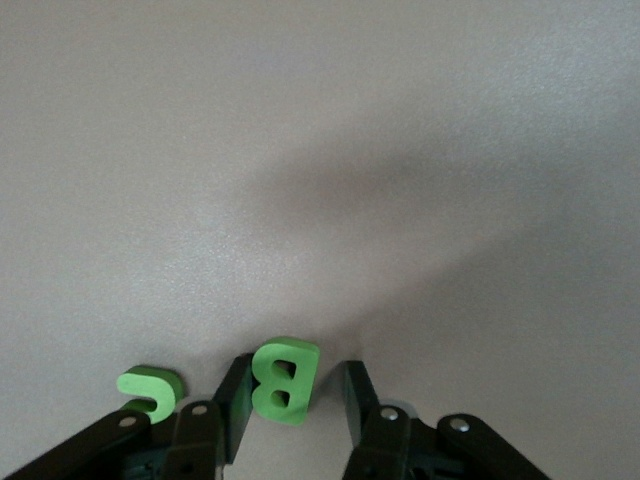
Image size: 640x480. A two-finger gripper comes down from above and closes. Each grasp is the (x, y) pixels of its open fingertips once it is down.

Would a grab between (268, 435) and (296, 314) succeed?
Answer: Yes

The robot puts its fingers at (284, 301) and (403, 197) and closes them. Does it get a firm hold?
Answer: No

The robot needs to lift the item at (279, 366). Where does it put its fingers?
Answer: [[229, 420], [345, 323]]

